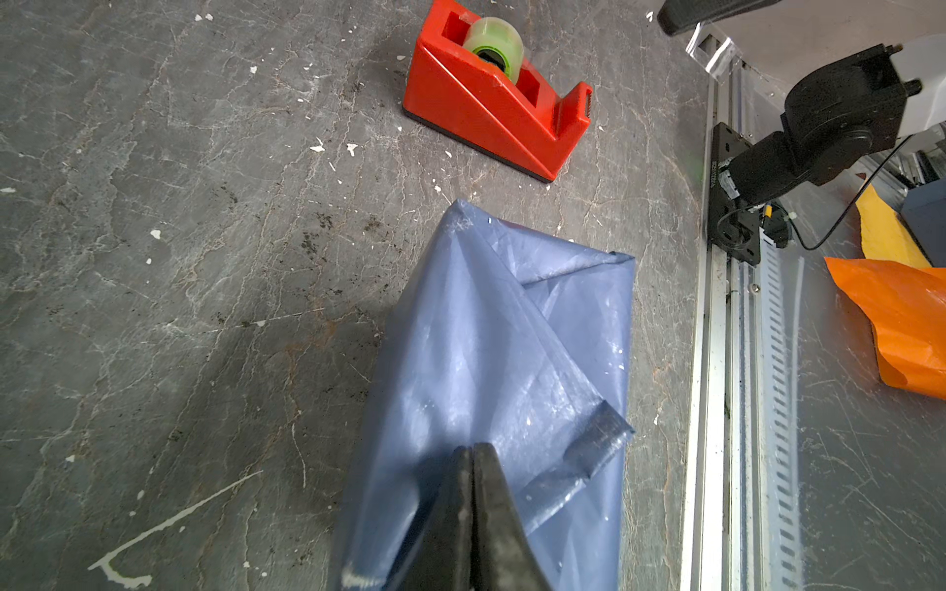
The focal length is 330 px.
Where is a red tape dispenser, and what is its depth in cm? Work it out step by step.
Position in the image: (478, 93)
Endpoints: (415, 48), (585, 130)
Size in pixels = sqrt((585 - 415)^2 + (130 - 48)^2) = 189 px
Real size: about 13.9 cm
Depth = focal length * real size / size in pixels = 330 * 13.9 / 189 = 24.3 cm
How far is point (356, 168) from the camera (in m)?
0.251
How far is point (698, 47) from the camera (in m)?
0.535
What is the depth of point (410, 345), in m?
0.096
